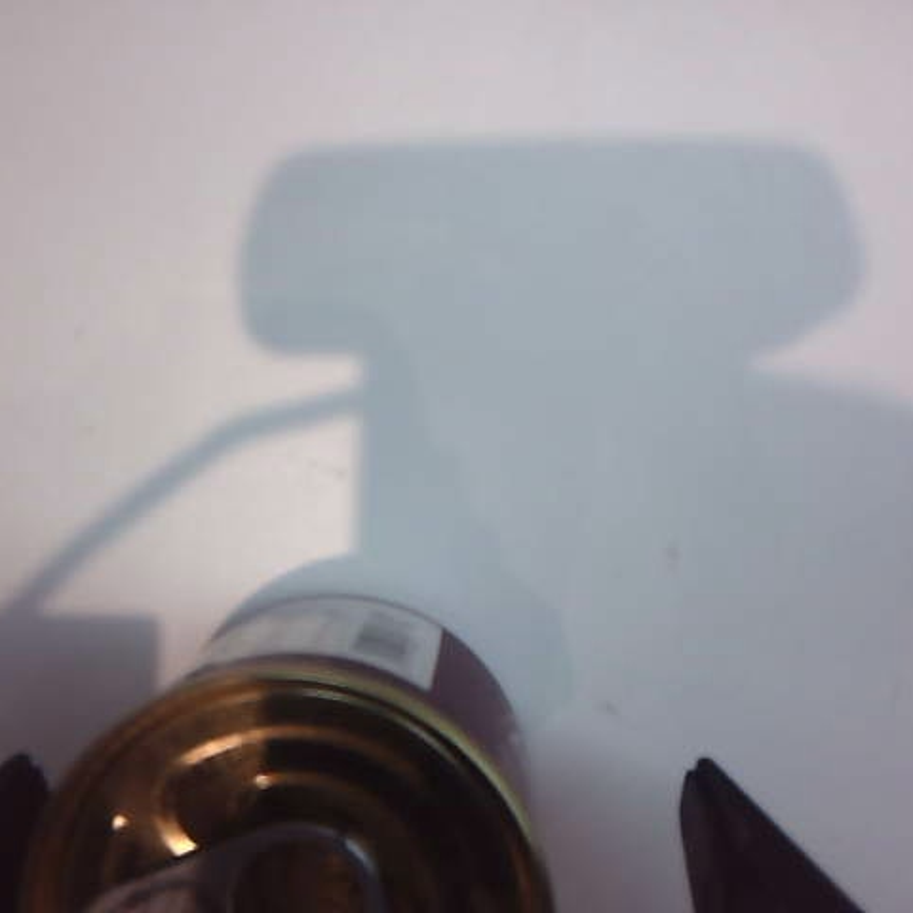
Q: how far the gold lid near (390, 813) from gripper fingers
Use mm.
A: Approx. 4 mm
